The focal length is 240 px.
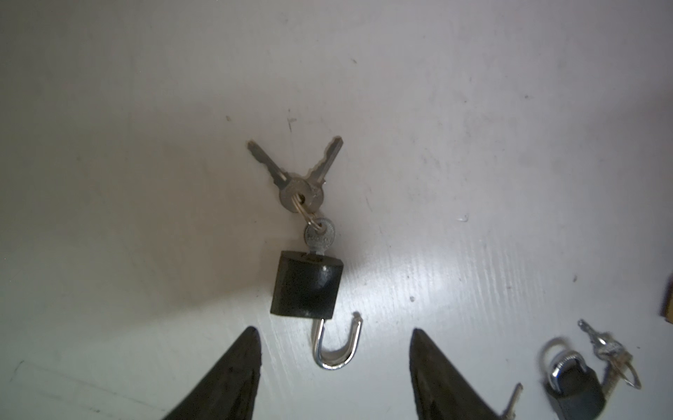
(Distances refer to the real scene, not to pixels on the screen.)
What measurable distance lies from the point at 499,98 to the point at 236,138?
142 mm

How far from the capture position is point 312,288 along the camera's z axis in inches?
4.51

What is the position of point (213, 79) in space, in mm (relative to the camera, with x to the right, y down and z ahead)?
(-56, -56, 107)

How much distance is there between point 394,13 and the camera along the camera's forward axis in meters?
0.12

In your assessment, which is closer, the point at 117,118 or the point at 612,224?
the point at 117,118

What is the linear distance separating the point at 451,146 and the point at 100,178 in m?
0.17

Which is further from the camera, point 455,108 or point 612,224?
point 612,224

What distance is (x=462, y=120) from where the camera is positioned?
0.13 m

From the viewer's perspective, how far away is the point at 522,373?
15.8 centimetres

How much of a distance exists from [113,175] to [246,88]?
0.231 feet

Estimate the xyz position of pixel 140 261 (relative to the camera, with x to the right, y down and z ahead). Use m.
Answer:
(-0.094, 0.023, 0.112)

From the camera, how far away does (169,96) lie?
0.10 m

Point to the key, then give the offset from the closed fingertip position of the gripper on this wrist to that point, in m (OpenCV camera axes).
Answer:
(319, 236), offset (-0.008, -0.038, 0.028)

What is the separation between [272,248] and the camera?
0.12 metres

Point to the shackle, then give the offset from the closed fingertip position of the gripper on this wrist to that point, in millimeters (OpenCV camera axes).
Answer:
(337,349), offset (1, 24, 40)

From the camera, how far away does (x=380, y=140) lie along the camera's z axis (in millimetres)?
123

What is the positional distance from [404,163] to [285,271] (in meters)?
0.08

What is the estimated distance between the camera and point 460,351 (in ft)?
0.48

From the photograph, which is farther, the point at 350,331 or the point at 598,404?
the point at 598,404
